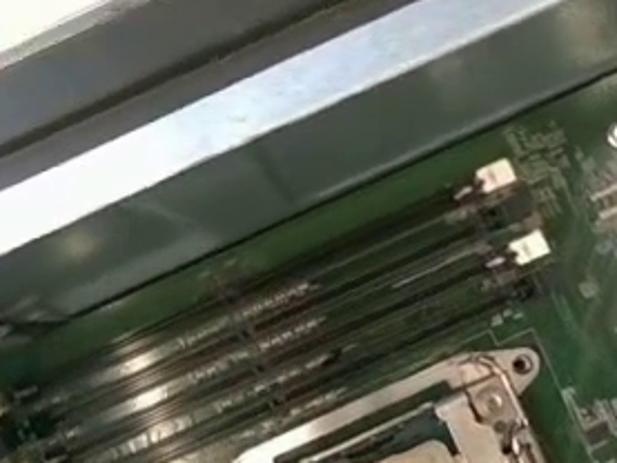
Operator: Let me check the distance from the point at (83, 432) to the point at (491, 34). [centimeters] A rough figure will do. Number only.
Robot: 18
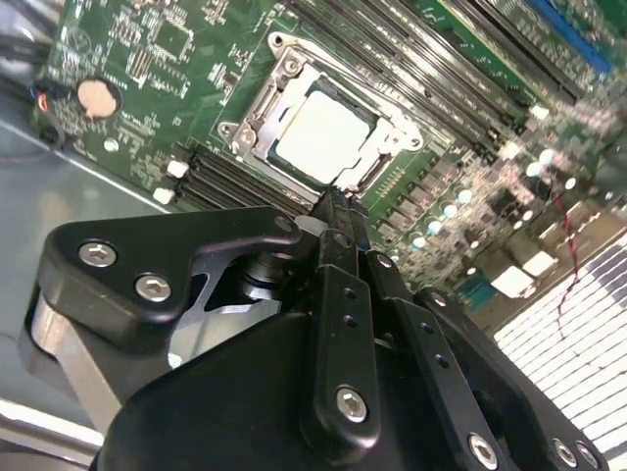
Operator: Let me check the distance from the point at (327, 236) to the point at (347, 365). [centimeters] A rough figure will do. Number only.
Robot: 5
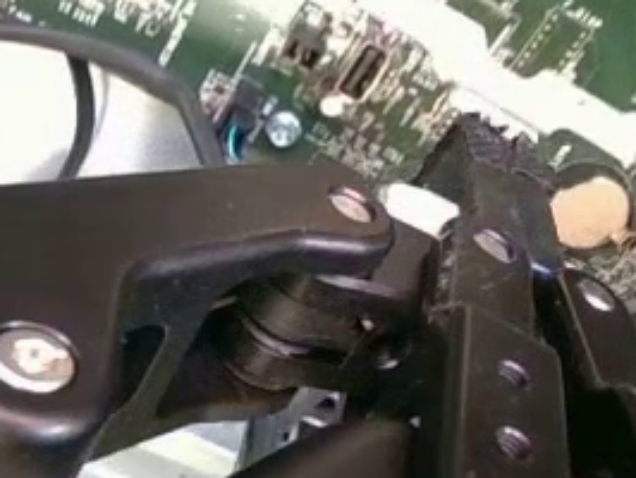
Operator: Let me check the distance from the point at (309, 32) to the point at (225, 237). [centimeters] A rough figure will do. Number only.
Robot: 12
